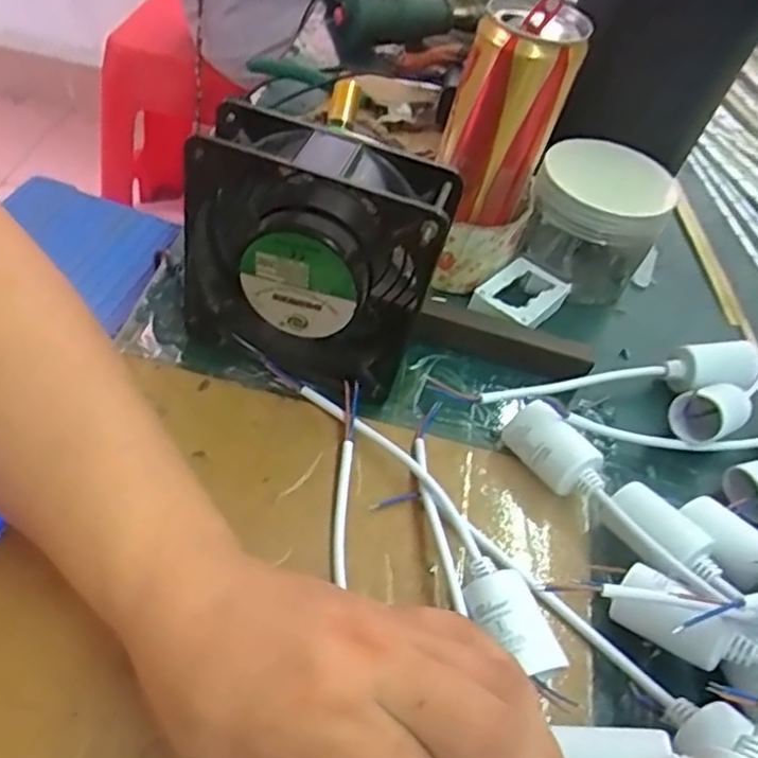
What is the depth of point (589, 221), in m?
0.410
